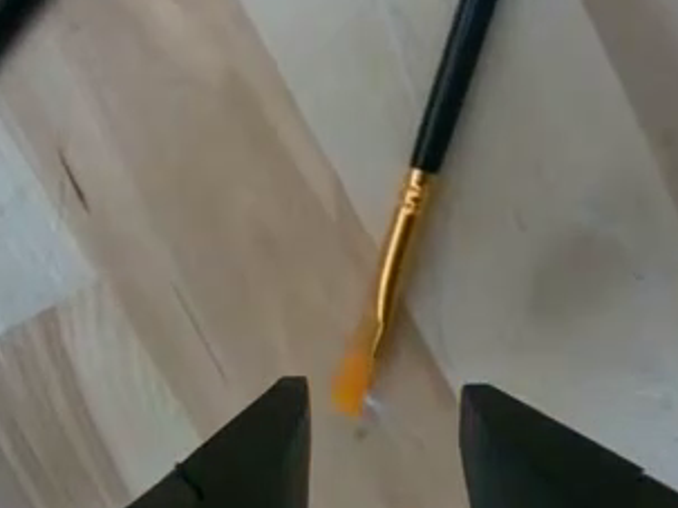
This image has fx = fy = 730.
So how far away from us is the spot at pixel (224, 343) in this picture? Measure in inches. No need to be exact.
5
distance from camera to the spot at pixel (352, 403)? Measure in inches. No need to be exact.
5
The spot at pixel (406, 70) — depth? Measure in inches. No need to be exact.
4
What's the distance from my viewpoint to the spot at pixel (430, 153)? Measure in inches. No need to be exact.
4
Measure how far the spot at pixel (352, 403) and the spot at pixel (406, 70) are from each other. Measure in inches. No need to be exact.
2
Does the spot at pixel (229, 278) lie beyond 8 inches of the camera? Answer yes or no.
No.
Can you tell how far the spot at pixel (518, 128) is from the camera? Measure in inches. No need to be exact.
4
